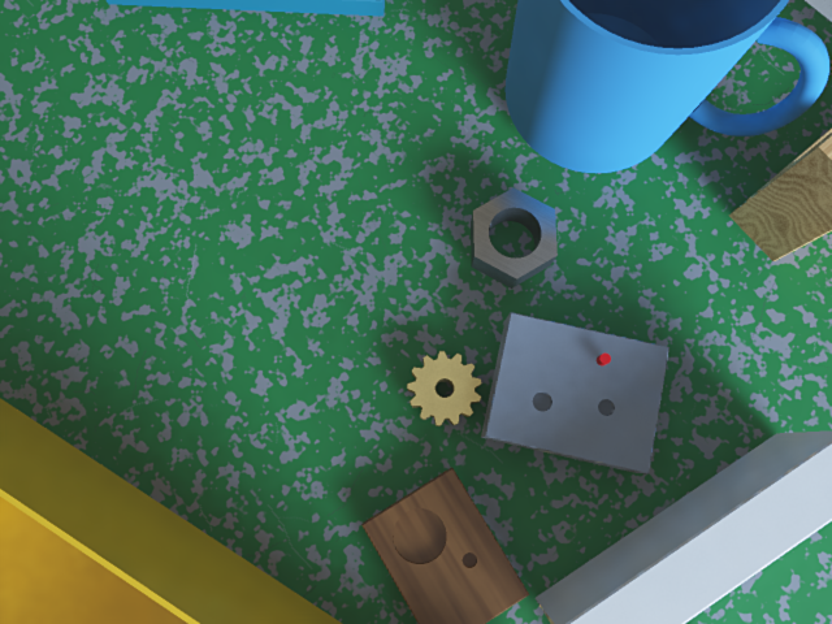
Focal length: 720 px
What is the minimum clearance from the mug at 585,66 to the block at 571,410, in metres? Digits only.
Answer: 0.082
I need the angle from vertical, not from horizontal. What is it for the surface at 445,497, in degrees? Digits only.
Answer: 90
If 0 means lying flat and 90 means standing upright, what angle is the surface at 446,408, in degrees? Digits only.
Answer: 0
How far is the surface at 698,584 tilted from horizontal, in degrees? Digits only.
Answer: 0
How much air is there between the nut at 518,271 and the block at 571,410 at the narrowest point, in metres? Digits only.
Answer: 0.016
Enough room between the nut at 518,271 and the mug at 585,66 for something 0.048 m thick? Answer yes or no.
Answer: No
